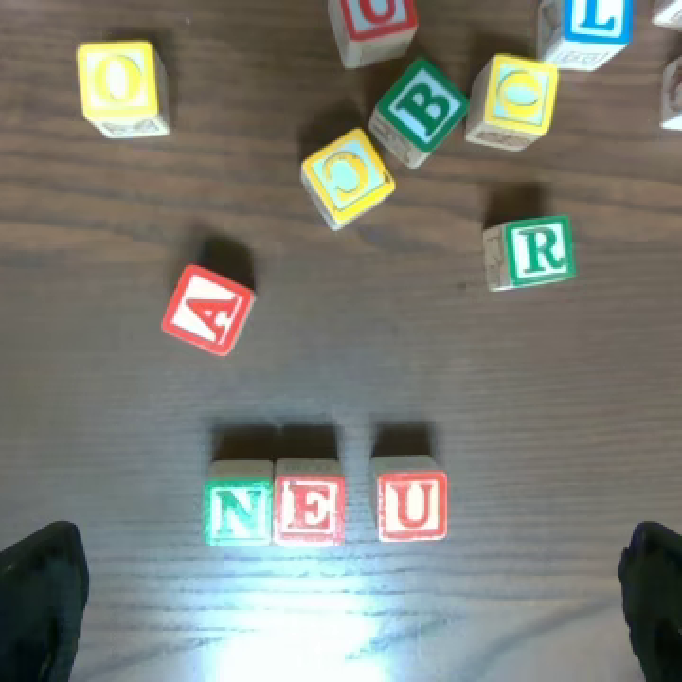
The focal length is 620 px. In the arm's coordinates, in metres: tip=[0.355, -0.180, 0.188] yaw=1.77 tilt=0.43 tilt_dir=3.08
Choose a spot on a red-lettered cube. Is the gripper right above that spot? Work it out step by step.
Red-lettered cube: pixel (213, 302)
Spot straight below the gripper: (296, 395)
Error right in the picture ~ -0.036 m
Error up in the picture ~ 0.043 m
Picture right, in the arm's axes = (cos(yaw), sin(yaw)) = (cos(1.77), sin(1.77)) = (-0.198, 0.980)
Picture up, in the arm's axes = (-sin(yaw), cos(yaw)) = (-0.980, -0.198)
Move = error right * picture right + error up * picture up = -0.036 * (-0.198, 0.980) + 0.043 * (-0.980, -0.198) = (-0.035, -0.044) m
Target = tip + move = (0.355, -0.180) + (-0.035, -0.044) = (0.320, -0.224) m
Length of the move = sqrt((-0.035)**2 + (-0.044)**2) = 0.056 m
Lined up (within 0.02 m)? 0.056 >= 0.02, so no
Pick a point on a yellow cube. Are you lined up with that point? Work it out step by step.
Yellow cube: pixel (124, 76)
Spot straight below the gripper: (296, 395)
Error right in the picture ~ -0.071 m
Error up in the picture ~ 0.132 m
Picture right, in the arm's axes = (cos(yaw), sin(yaw)) = (cos(1.77), sin(1.77)) = (-0.198, 0.980)
Picture up, in the arm's axes = (-sin(yaw), cos(yaw)) = (-0.980, -0.198)
Move = error right * picture right + error up * picture up = -0.071 * (-0.198, 0.980) + 0.132 * (-0.980, -0.198) = (-0.115, -0.096) m
Target = tip + move = (0.355, -0.180) + (-0.115, -0.096) = (0.240, -0.276) m
Length of the move = sqrt((-0.115)**2 + (-0.096)**2) = 0.150 m
Lined up (within 0.02 m)? 0.150 >= 0.02, so no
